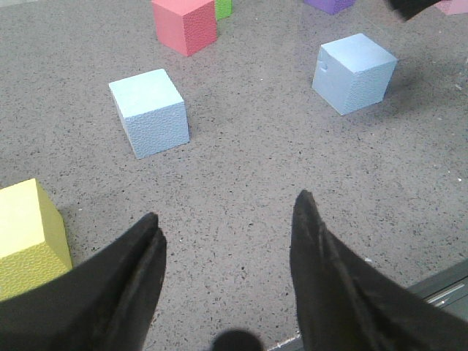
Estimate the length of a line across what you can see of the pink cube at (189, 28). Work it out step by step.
Actual size ≈ 8.4 cm
Edge pixels: (156, 28), (216, 28)
Size in the image = 216 − 156 = 60 px
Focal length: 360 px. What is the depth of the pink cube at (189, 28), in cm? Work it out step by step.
Depth = focal length × actual size ÷ size in the image = 360 × 8.4 ÷ 60 = 50.4 cm
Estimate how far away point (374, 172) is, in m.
0.361
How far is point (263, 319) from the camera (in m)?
0.271
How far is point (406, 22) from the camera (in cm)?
55.7
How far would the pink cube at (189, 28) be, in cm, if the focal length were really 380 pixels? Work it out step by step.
Depth = focal length × actual size ÷ size in the image = 380 × 8.4 ÷ 60 = 53.2 cm
